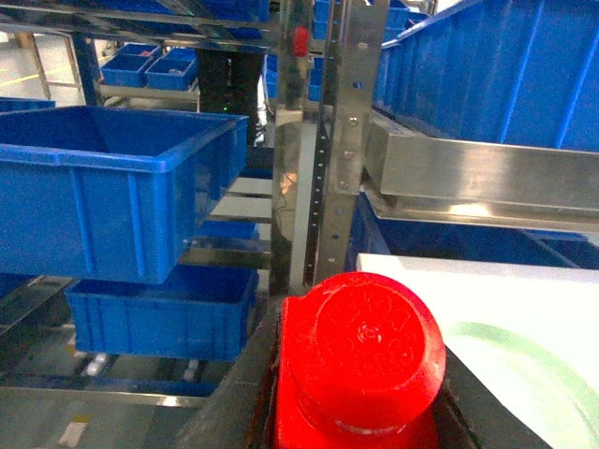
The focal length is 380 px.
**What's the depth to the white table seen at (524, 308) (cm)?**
About 45.0 centimetres.

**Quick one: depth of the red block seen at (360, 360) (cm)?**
About 6.4 centimetres.

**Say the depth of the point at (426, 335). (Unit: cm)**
About 6.7 centimetres.

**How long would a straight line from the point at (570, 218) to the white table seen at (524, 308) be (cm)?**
About 13.9 centimetres.

